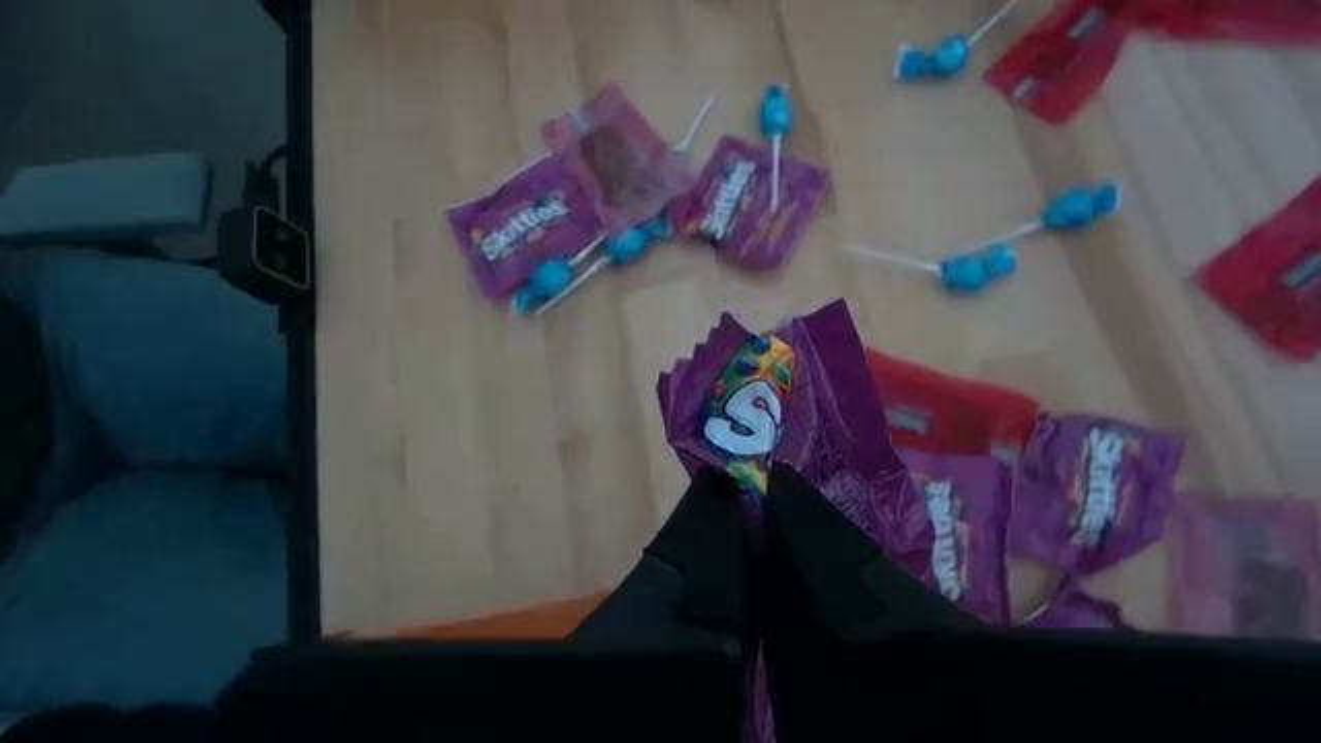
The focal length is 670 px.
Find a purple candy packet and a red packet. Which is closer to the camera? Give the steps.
Purple candy packet: at (727, 217), depth ≈ 39.3 cm
Red packet: at (1264, 277), depth ≈ 34.2 cm
Depths: 34.2 < 39.3
Closer: red packet
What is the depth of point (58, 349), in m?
0.528
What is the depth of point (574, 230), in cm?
40.6
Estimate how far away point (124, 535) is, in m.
0.489
